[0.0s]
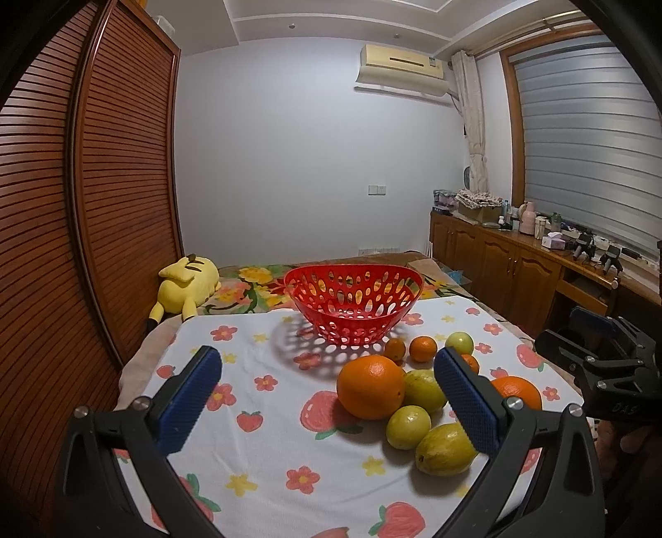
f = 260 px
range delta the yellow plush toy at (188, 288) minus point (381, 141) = -1.11 metres
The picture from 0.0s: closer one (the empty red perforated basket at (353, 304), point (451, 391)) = point (451, 391)
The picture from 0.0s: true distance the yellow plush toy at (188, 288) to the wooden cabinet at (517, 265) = 1.84 metres
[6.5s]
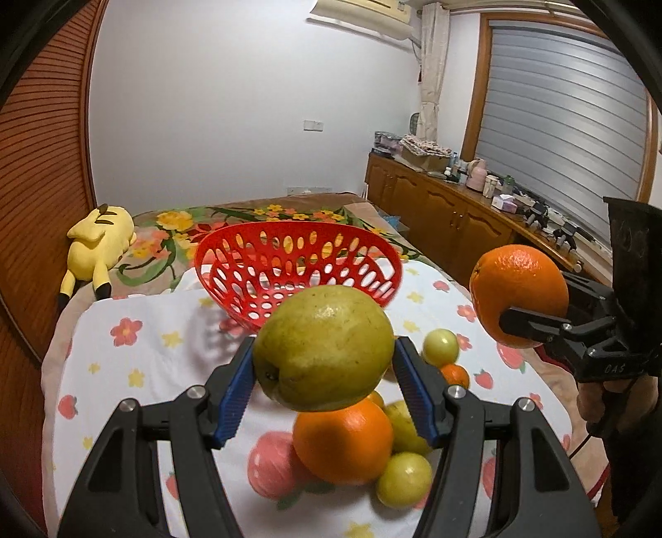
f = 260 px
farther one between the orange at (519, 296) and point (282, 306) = the orange at (519, 296)
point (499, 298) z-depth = 0.14 metres
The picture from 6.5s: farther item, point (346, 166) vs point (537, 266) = point (346, 166)
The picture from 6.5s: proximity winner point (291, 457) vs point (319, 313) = point (319, 313)
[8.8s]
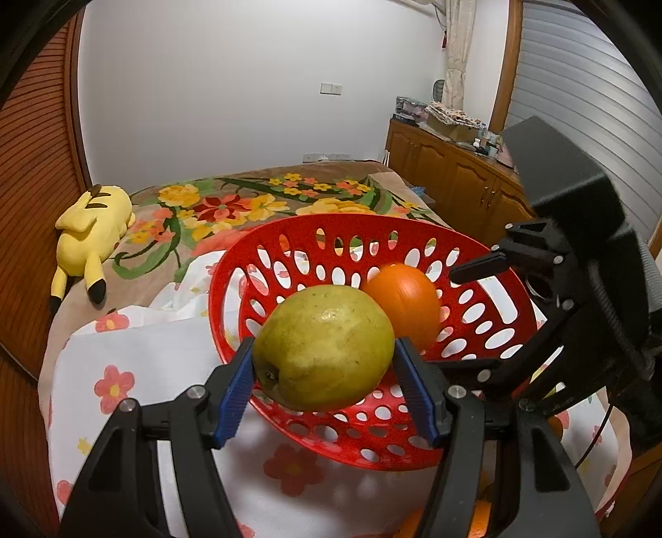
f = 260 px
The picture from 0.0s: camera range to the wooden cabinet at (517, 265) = 1.31 metres
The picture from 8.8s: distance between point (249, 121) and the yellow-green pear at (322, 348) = 1.95 metres
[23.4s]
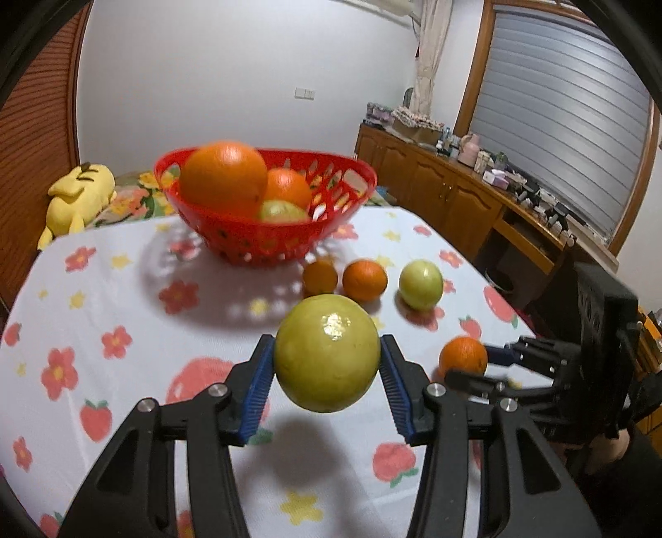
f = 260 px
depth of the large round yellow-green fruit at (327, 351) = 0.09 metres
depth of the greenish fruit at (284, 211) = 0.24 metres
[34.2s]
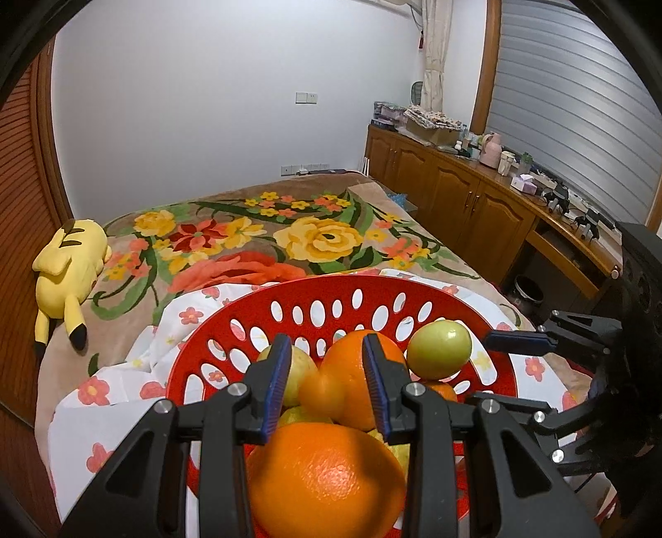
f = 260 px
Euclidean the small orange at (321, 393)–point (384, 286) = 0.12 metres
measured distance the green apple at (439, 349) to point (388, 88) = 2.30 metres
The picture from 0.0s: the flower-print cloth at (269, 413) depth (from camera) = 0.29 metres
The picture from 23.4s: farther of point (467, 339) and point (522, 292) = point (522, 292)
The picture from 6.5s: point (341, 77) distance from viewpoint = 1.67 metres
